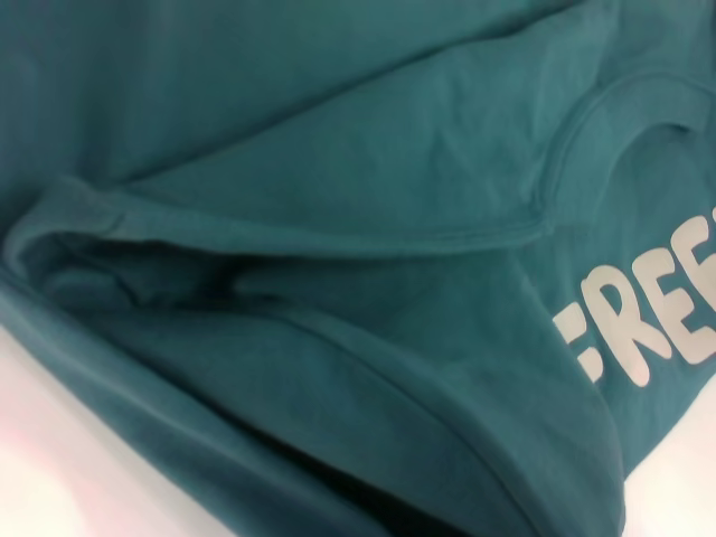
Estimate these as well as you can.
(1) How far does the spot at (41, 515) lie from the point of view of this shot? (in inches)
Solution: 6.3
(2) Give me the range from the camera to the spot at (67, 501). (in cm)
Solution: 16.4
